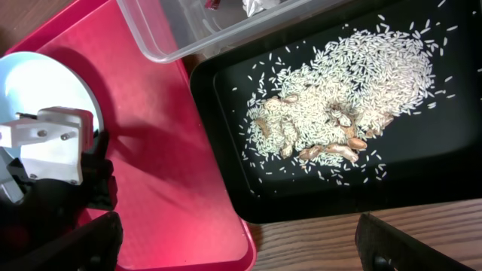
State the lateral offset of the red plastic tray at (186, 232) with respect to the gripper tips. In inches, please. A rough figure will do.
3 in left
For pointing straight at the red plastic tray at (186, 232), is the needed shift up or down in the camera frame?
Down
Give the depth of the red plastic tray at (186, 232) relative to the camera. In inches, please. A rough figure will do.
Roughly 14 in
